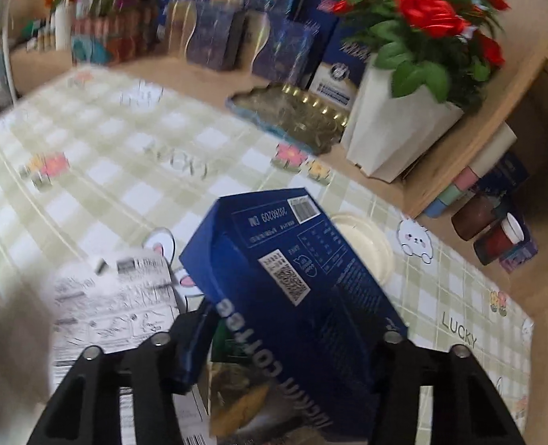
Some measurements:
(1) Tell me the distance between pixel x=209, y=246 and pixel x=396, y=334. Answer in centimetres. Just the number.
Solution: 7.6
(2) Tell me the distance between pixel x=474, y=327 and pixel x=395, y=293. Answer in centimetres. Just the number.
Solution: 17.6
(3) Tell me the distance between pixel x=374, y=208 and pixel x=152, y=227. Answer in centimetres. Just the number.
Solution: 26.1
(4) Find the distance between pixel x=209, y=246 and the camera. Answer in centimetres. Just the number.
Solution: 8.7
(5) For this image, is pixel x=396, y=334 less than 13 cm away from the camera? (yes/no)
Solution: yes
